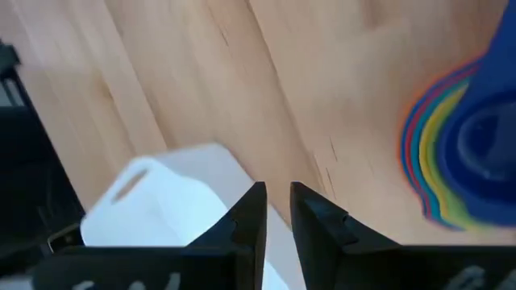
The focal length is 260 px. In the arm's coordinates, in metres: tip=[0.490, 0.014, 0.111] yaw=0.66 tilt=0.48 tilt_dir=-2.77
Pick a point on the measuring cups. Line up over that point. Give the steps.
Measuring cups: at (463, 153)
Going straight down, the gripper lands at: (330, 143)
Gap right in the picture ≈ 0.069 m
Gap up in the picture ≈ 0.014 m (measured parallel to the ground, though from here the point appears below the landing spot)
Picture right, in the arm's axes = (cos(yaw), sin(yaw)) = (cos(0.66), sin(0.66)) = (0.790, 0.613)
Picture up, in the arm's axes = (-sin(yaw), cos(yaw)) = (-0.613, 0.790)
Move = gap right × picture right + gap up × picture up = 0.069 × (0.790, 0.613) + 0.014 × (-0.613, 0.790) = (0.046, 0.053) m
Target = tip + move = (0.490, 0.014) + (0.046, 0.053) = (0.536, 0.067) m
Distance to move = √(0.046² + 0.053²) = 0.070 m
Lined up to begin with (within 0.02 m)? 0.070 ≥ 0.02, so no
